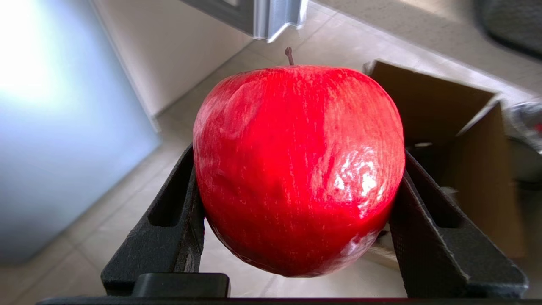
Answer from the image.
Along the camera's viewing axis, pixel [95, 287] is 88.9 centimetres out.
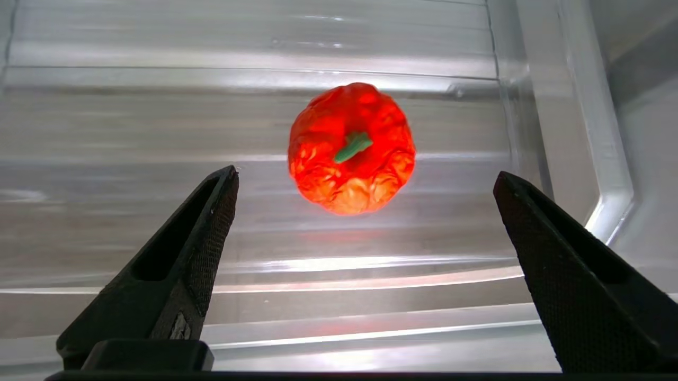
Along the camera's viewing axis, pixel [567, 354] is 8.4 centimetres out.
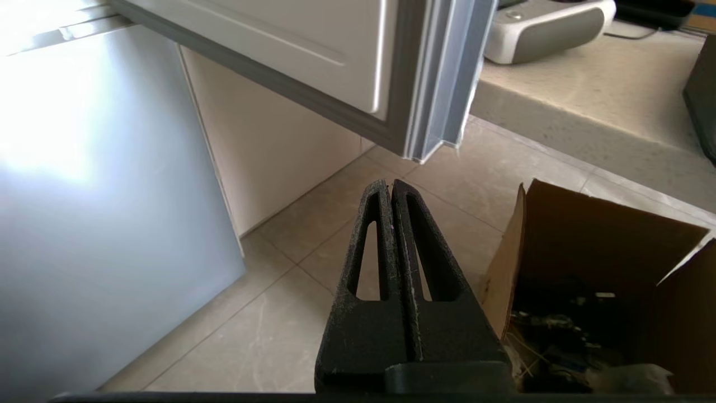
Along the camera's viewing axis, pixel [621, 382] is 70.1 centimetres out.
